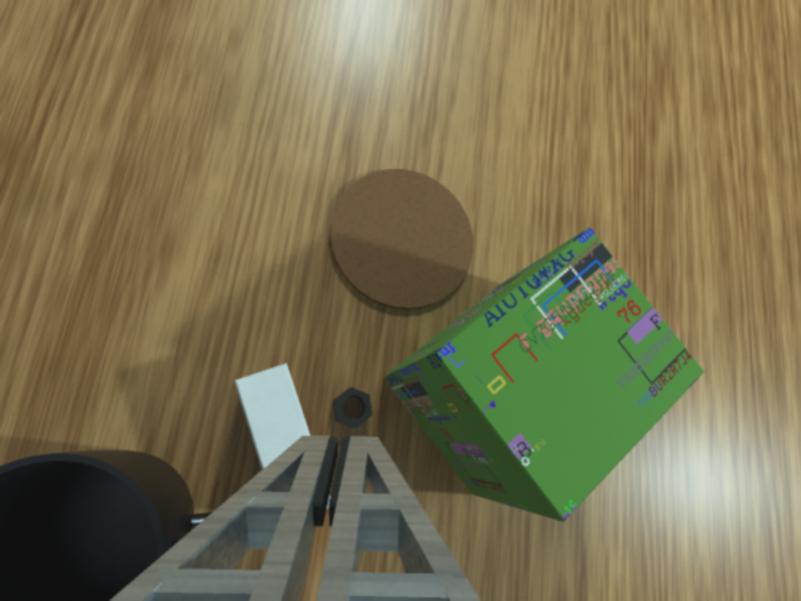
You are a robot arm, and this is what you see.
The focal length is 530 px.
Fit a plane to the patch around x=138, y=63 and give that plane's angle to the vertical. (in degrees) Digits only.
90
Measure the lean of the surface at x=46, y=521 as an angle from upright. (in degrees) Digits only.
89
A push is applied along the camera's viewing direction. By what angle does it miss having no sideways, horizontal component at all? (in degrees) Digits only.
19
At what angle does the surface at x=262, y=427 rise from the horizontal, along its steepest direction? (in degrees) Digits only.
0
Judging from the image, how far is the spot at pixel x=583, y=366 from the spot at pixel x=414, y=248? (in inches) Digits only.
5
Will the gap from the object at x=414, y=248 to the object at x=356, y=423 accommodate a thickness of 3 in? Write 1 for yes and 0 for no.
0
